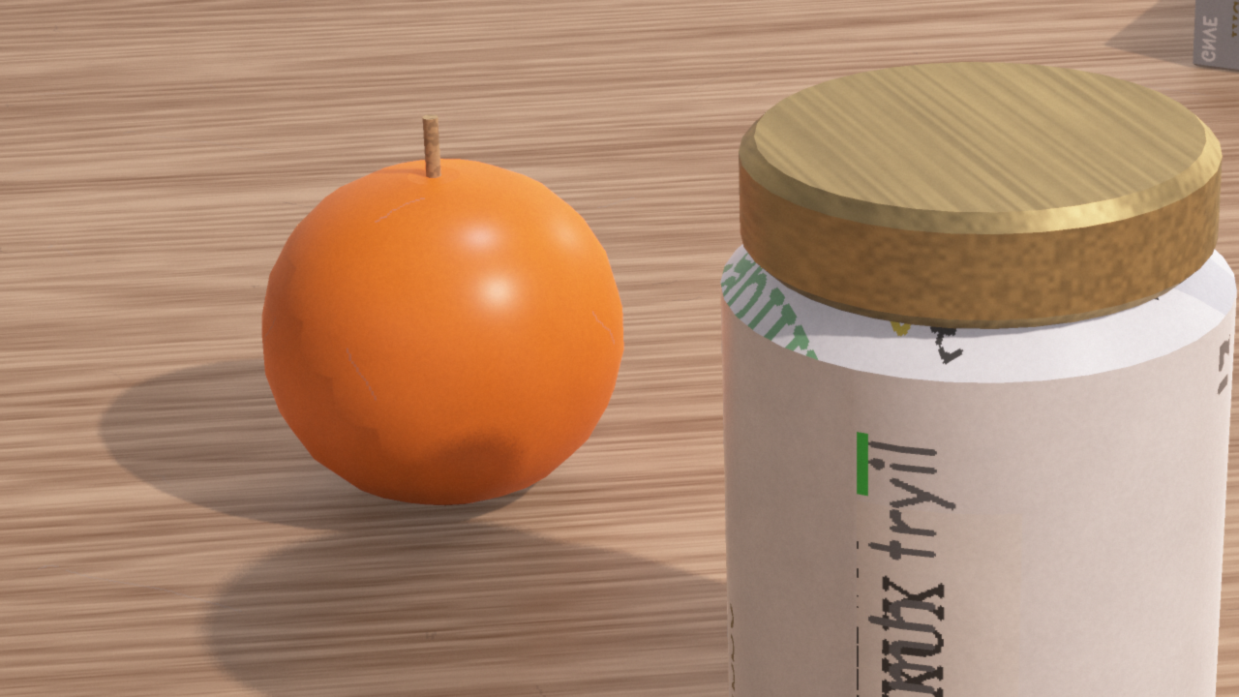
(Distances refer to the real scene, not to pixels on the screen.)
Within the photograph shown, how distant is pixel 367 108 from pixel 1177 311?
14.09 inches

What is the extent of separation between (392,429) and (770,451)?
4.57 inches

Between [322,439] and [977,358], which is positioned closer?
[977,358]

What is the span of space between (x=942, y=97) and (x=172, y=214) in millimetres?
282

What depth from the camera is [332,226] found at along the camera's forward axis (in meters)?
0.492

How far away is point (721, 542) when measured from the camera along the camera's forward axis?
1.627 feet

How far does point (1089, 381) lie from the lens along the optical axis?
0.363m

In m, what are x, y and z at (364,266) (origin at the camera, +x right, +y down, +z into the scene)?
(-0.041, -0.013, 0.483)

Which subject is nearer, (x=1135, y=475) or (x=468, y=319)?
(x=1135, y=475)

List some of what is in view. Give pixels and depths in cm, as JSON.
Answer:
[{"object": "jar", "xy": [976, 389], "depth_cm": 36.2}]

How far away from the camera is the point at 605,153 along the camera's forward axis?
0.670m

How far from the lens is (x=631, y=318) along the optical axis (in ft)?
1.913

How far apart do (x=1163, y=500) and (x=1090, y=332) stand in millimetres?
26

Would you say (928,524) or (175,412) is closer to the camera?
(928,524)

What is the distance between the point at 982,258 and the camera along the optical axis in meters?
0.358

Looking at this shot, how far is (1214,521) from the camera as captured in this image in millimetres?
389

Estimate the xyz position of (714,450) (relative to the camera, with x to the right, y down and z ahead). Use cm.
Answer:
(1.7, 1.8, 52.8)

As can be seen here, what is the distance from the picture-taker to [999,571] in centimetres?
37.2
